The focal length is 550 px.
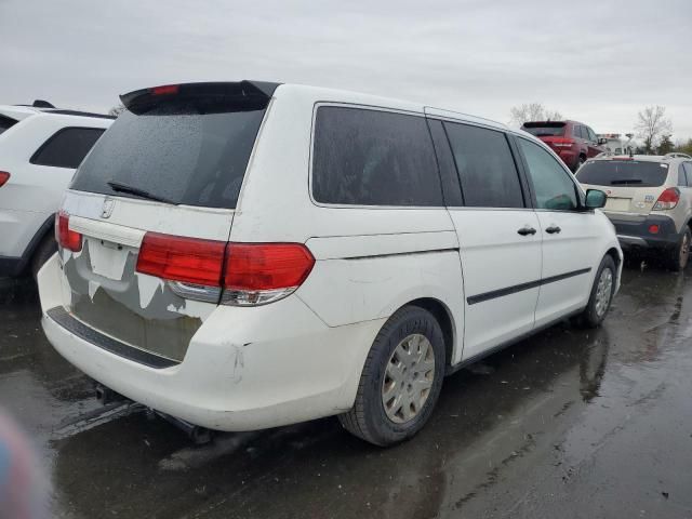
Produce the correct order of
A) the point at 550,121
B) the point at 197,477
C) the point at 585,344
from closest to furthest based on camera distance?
the point at 197,477 → the point at 585,344 → the point at 550,121

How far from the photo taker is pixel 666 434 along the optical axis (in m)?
3.24

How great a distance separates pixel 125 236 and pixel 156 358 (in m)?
0.55

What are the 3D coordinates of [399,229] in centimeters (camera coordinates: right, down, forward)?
(26, -15, 273)

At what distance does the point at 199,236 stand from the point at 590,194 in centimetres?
361

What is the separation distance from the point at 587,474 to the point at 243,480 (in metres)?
1.71

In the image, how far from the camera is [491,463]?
113 inches

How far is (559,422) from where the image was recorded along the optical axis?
3.37m

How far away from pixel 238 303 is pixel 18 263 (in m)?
3.46

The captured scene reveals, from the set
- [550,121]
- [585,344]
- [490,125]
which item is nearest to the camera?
[490,125]

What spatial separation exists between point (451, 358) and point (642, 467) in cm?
111

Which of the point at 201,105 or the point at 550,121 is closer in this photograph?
the point at 201,105

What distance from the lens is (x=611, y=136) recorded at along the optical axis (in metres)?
25.0

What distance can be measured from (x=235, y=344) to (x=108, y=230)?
87 cm

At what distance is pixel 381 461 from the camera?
2838 mm

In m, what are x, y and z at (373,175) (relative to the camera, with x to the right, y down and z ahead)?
(0.14, -0.42, 2.78)

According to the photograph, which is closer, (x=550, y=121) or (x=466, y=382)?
(x=466, y=382)

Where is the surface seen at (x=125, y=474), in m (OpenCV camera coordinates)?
(-1.05, 1.02, 2.64)

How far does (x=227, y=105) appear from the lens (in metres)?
2.54

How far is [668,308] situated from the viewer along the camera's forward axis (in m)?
6.25

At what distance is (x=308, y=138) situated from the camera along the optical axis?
2475 mm

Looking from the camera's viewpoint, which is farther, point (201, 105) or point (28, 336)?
point (28, 336)

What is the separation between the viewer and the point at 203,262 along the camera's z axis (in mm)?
2201
